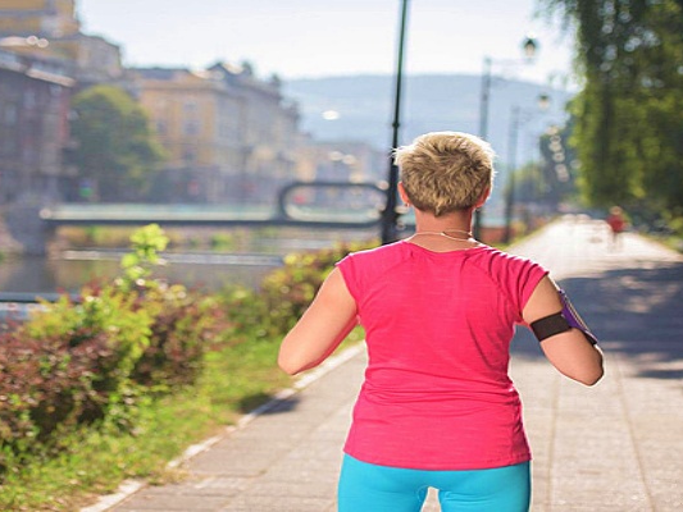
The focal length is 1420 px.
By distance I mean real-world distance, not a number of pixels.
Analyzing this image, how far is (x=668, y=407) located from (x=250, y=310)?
34.1 ft

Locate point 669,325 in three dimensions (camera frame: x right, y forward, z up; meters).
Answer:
(4.40, 19.19, -0.94)

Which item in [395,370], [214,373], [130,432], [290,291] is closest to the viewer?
[395,370]

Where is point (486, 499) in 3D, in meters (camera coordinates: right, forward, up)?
(0.33, 3.21, -0.55)

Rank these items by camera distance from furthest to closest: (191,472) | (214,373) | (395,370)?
(214,373) > (191,472) > (395,370)

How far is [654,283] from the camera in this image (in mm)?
31255

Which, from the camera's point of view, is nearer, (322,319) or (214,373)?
(322,319)

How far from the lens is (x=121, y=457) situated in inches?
330

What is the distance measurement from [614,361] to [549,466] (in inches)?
252

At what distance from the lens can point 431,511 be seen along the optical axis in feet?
22.8

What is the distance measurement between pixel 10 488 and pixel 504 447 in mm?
4752

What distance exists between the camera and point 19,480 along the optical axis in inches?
303

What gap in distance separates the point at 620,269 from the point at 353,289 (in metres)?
36.2

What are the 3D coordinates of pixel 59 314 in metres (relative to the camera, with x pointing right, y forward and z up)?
(-2.09, 10.44, -0.43)

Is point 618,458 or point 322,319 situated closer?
point 322,319

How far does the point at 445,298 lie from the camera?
3.26m

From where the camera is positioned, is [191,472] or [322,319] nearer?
[322,319]

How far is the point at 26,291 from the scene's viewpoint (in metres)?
45.4

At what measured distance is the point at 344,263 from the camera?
10.8 feet

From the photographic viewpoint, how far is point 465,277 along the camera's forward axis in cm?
327

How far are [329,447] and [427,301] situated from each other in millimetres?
5764

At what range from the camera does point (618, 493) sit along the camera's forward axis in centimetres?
728

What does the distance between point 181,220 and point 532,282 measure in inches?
2619
